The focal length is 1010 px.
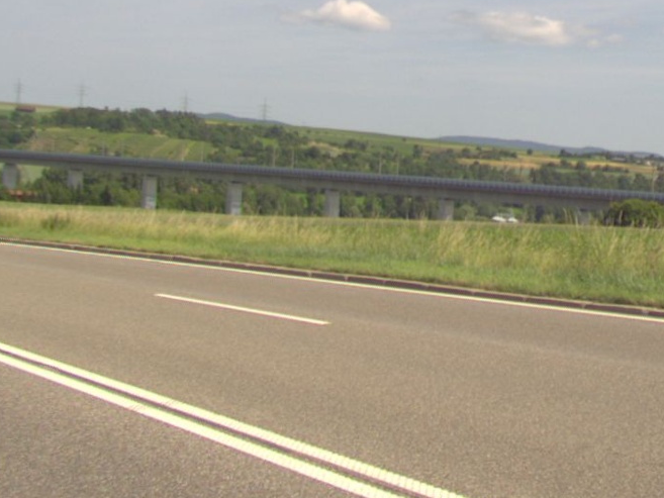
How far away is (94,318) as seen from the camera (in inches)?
487

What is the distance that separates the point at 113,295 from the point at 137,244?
1069 centimetres

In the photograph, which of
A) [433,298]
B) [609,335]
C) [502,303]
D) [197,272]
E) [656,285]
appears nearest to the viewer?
[609,335]

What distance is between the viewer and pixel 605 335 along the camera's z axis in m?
10.3

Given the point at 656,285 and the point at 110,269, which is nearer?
the point at 656,285

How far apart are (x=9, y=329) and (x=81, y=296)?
3637 mm

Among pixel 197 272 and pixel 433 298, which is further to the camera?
pixel 197 272

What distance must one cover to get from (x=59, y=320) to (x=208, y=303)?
215cm

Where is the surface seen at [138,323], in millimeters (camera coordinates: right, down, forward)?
(-2089, 788, 11860)

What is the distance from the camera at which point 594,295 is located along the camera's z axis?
1274cm

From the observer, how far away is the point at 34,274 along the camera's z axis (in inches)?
753

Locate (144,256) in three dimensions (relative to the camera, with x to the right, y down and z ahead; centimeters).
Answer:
(-395, 11, 2294)

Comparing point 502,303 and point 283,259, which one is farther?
point 283,259

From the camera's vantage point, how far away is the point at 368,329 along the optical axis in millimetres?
10850

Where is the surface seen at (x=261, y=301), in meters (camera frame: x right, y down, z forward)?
(-0.91, 0.68, 14.20)

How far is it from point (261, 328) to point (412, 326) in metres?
1.62

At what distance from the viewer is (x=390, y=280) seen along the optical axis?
15.8 meters

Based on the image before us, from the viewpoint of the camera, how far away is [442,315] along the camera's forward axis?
12208mm

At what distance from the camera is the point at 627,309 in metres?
11.8

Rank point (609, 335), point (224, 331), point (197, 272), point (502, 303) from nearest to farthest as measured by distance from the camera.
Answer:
point (609, 335), point (224, 331), point (502, 303), point (197, 272)

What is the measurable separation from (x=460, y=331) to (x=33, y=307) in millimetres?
5870

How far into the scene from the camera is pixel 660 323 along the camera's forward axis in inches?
433

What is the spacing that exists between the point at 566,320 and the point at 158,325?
4544mm
